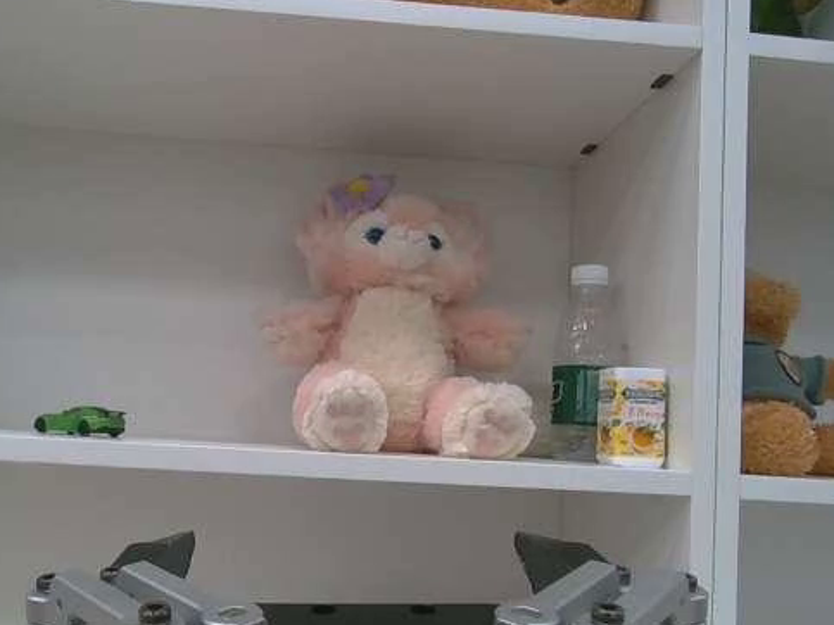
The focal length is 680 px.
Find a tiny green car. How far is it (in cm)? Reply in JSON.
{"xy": [83, 420], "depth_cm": 54.9}
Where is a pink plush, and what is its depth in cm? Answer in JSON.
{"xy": [394, 259], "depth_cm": 61.5}
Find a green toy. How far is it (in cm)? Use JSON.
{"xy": [774, 12], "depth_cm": 64.6}
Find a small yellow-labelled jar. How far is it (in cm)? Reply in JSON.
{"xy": [632, 403], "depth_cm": 53.7}
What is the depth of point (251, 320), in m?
0.727
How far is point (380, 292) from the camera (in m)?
0.617
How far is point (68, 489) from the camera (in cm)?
70.8
